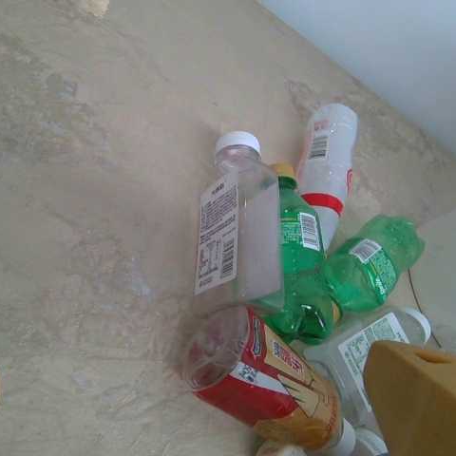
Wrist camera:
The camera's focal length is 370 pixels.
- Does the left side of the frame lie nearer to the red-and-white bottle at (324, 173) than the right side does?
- no
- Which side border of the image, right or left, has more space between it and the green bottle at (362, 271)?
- left
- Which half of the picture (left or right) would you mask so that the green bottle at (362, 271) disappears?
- right
